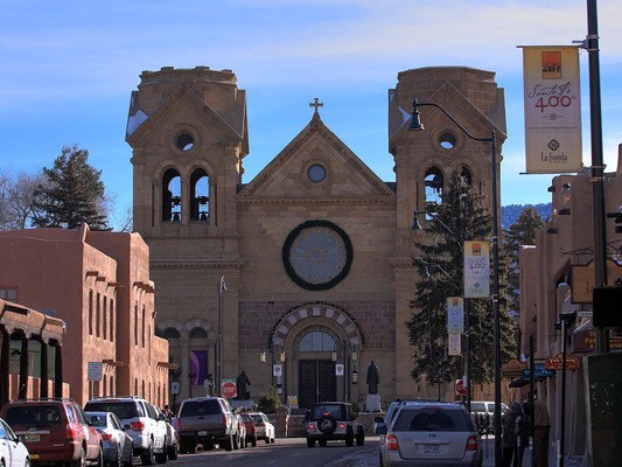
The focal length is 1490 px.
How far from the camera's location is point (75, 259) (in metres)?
52.5

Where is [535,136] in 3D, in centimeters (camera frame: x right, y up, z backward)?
(310, 135, -2065)

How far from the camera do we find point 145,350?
66.9 m

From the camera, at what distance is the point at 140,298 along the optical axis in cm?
6624

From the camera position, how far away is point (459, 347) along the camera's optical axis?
49.6 m

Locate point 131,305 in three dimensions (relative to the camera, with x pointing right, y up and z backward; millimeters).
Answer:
(-7531, -3008, -62614)

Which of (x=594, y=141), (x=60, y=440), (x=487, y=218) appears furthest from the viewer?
(x=487, y=218)

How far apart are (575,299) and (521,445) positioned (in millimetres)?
5982

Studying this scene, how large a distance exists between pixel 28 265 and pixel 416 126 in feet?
75.6

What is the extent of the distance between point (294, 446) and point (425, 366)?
21.3m

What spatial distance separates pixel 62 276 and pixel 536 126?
112 ft

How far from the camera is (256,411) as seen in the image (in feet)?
234

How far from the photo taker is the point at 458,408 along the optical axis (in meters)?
26.4

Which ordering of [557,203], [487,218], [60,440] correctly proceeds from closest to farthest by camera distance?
[60,440]
[557,203]
[487,218]

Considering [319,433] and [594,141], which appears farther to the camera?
[319,433]

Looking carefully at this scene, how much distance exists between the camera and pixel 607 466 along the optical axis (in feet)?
61.5

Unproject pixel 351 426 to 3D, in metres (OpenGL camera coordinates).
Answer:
(1.48, -6.99, -54.05)

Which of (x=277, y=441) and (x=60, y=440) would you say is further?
(x=277, y=441)

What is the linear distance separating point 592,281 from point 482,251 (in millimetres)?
5669

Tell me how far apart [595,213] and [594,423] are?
9.52ft

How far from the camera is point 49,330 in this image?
42.6 m

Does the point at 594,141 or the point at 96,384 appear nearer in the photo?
the point at 594,141

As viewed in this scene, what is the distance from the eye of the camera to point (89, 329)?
53929 millimetres
